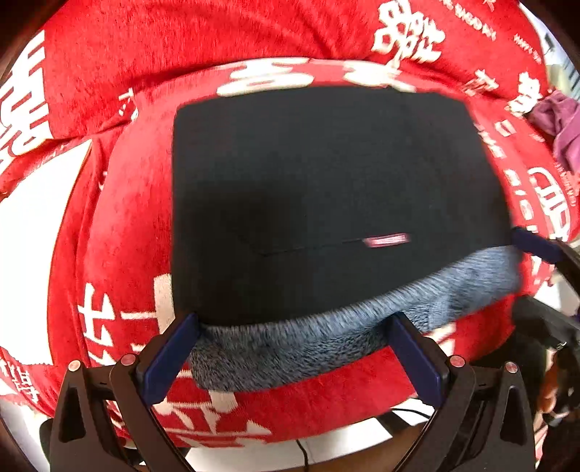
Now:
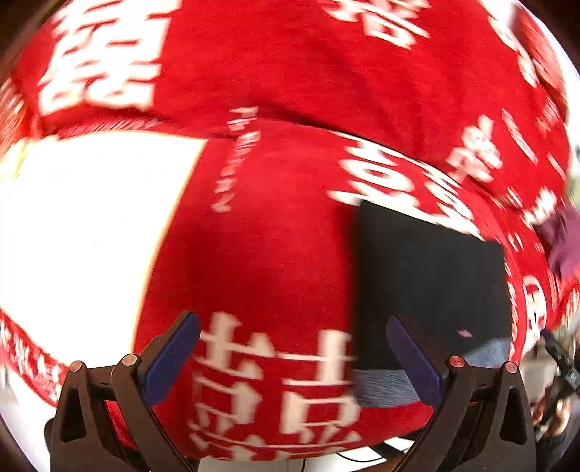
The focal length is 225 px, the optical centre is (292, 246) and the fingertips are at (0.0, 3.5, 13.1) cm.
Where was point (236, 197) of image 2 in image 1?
[109, 173]
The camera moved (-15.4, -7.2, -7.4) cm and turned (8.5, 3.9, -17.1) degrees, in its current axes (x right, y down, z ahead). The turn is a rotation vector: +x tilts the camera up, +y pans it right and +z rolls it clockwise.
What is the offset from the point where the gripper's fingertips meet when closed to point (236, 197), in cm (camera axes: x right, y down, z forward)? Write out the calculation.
In image 1: (109, 173)
Lens distortion: too large to triangulate
Estimated depth ≈ 29.4 cm
Right of the camera ≈ -7.5 cm
Down from the camera ≈ -6.7 cm
From the fingertips = (right, down, depth) − fingertips = (-7.5, -6.7, 29.4) − (0.0, 3.5, 13.1) = (-7.5, -10.2, 16.3) cm
Is that point where the fingertips would close? no
